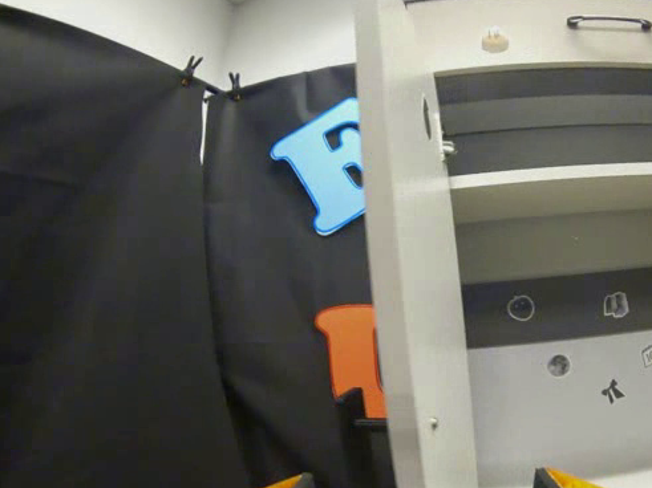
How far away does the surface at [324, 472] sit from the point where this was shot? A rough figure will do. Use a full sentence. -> Relative to the camera, the surface at [324, 472] sits at a depth of 0.83 m.
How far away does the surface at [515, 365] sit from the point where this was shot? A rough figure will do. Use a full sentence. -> Relative to the camera, the surface at [515, 365] sits at a depth of 0.55 m.
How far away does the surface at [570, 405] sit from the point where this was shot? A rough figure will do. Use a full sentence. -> Relative to the camera, the surface at [570, 405] sits at a depth of 0.51 m.
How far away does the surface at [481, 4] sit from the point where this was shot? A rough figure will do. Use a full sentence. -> Relative to the camera, the surface at [481, 4] sits at a depth of 0.38 m.
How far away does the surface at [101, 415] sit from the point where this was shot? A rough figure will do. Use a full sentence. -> Relative to the camera, the surface at [101, 415] sits at a depth of 0.69 m.
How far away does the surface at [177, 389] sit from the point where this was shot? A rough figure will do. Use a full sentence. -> Relative to the camera, the surface at [177, 389] sits at a depth of 0.85 m.
